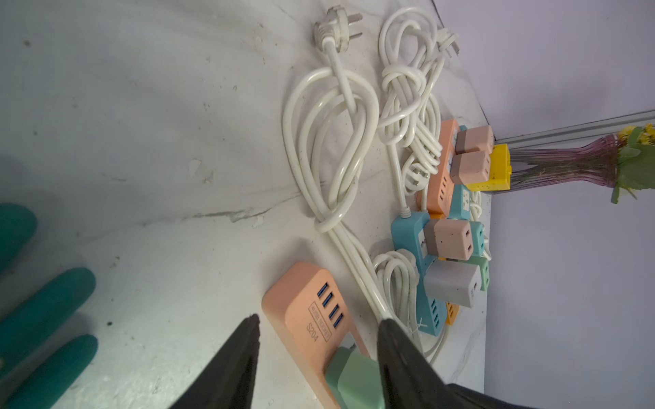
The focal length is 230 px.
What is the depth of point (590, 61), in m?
0.447
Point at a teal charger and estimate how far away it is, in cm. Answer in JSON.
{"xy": [408, 235], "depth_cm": 28.5}
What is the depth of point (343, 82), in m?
0.176
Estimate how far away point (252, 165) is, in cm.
17.0
